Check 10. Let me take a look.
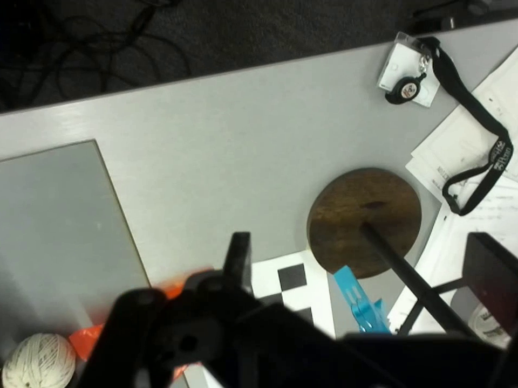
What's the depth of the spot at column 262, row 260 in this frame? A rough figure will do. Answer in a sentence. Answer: I'd say 57 centimeters.
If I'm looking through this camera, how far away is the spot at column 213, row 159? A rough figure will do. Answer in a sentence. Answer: Its depth is about 50 centimeters.
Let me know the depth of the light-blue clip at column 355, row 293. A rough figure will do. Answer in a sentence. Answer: It's roughly 44 centimeters from the lens.
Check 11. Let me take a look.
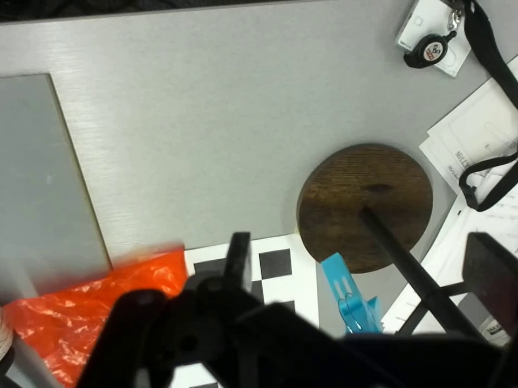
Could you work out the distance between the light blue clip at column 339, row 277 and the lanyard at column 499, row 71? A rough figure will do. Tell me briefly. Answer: Somewhere around 28 centimeters.
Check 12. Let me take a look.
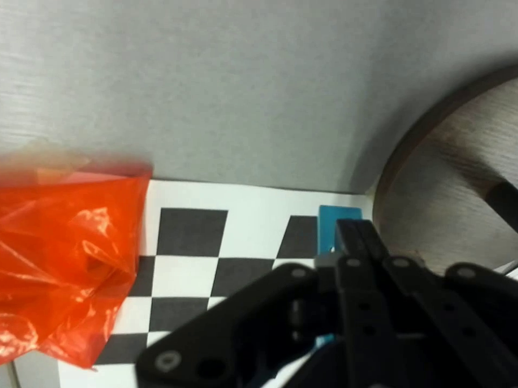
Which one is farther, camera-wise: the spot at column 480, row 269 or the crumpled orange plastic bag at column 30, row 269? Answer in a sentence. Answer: The crumpled orange plastic bag at column 30, row 269 is the more distant one.
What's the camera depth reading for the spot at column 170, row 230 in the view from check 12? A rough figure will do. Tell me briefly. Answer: Depth: 25 centimeters.
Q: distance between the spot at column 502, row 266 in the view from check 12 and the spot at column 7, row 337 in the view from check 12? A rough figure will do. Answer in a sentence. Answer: It comes to 37 centimeters.
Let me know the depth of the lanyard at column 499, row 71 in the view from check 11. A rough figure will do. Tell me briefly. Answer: Estimated at 41 centimeters.
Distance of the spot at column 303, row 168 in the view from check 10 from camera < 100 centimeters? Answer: Yes
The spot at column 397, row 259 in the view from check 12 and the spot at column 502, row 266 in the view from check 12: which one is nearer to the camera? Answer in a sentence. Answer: It looks like the spot at column 397, row 259 in the view from check 12 is nearer.
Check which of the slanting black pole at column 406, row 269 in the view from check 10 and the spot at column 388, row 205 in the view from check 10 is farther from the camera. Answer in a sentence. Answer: I think the spot at column 388, row 205 in the view from check 10.
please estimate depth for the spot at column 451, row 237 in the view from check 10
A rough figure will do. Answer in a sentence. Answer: It's roughly 59 centimeters from the lens.
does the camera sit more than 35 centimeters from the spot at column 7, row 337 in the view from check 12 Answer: No
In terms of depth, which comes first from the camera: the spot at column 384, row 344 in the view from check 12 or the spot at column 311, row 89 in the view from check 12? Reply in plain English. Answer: Looks like the spot at column 384, row 344 in the view from check 12.
